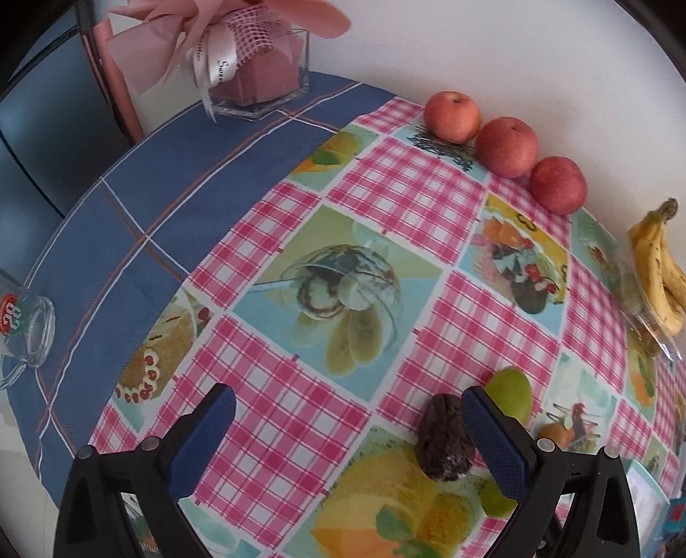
Estimate how far from the lens point (120, 396) is.
[A] 5.7 in [B] 3.1 in
=> [A] 5.7 in
What is the distance between the camera and point (346, 444)?
[A] 14.8 in [B] 5.7 in [C] 3.6 in [D] 9.2 in
=> [B] 5.7 in
which is deeper point (384, 82) or point (477, 349)
[A] point (384, 82) [B] point (477, 349)
=> [A] point (384, 82)
